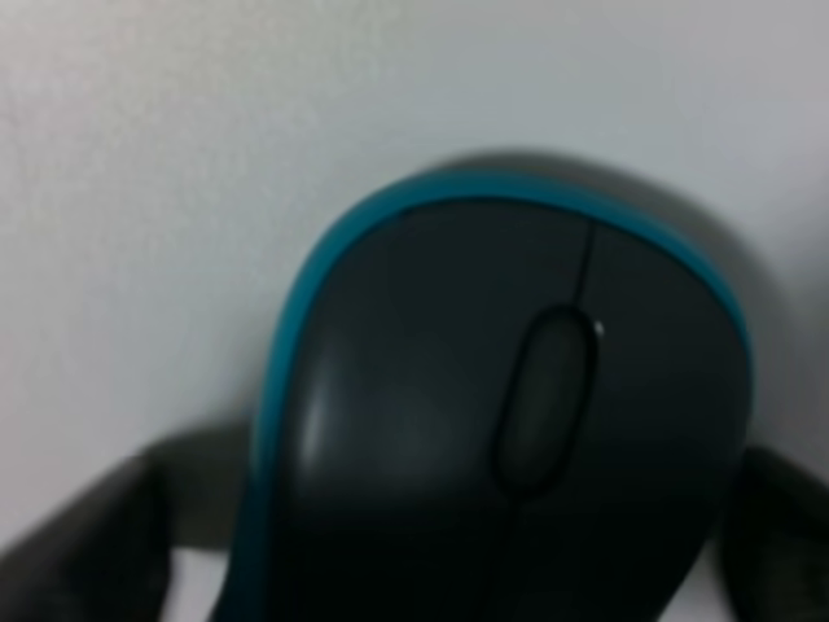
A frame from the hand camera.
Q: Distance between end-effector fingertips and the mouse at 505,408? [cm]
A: My estimate: 3.0 cm.
